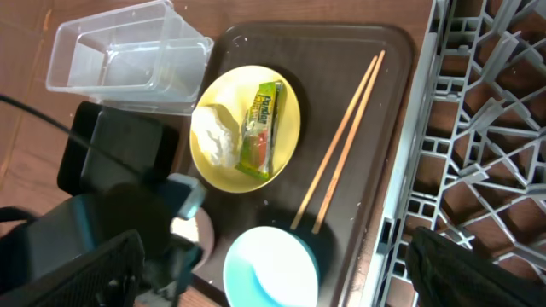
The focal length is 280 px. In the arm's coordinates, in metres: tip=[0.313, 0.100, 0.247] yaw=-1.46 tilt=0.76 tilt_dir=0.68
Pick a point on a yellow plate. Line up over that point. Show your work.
Yellow plate: at (230, 93)
Going straight down, the gripper lands at: (371, 221)
Error right in the image ≈ -0.197 m
Error up in the image ≈ 0.189 m
Image right, in the arm's axes = (cos(yaw), sin(yaw)) = (cos(-1.46), sin(-1.46)) = (0.111, -0.994)
Image up, in the arm's axes = (-sin(yaw), cos(yaw)) = (0.994, 0.111)
Move = error right · image right + error up · image up = -0.197 · (0.111, -0.994) + 0.189 · (0.994, 0.111) = (0.166, 0.217) m
Target = tip + move = (0.313, 0.100) + (0.166, 0.217) = (0.479, 0.317) m
Distance to move = √(0.166² + 0.217²) = 0.273 m
Lined up before the move (within 0.02 m)? 0.273 ≥ 0.02, so no
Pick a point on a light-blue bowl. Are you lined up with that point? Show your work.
Light-blue bowl: at (270, 264)
Going straight down, the gripper lands at: (371, 221)
Error right in the image ≈ -0.127 m
Error up in the image ≈ -0.057 m
Image right, in the arm's axes = (cos(yaw), sin(yaw)) = (cos(-1.46), sin(-1.46)) = (0.111, -0.994)
Image up, in the arm's axes = (-sin(yaw), cos(yaw)) = (0.994, 0.111)
Move = error right · image right + error up · image up = -0.127 · (0.111, -0.994) + (-0.057) · (0.994, 0.111) = (-0.071, 0.120) m
Target = tip + move = (0.313, 0.100) + (-0.071, 0.120) = (0.242, 0.220) m
Distance to move = √((-0.071)² + 0.120²) = 0.139 m
Lined up (within 0.02 m)? 0.139 ≥ 0.02, so no
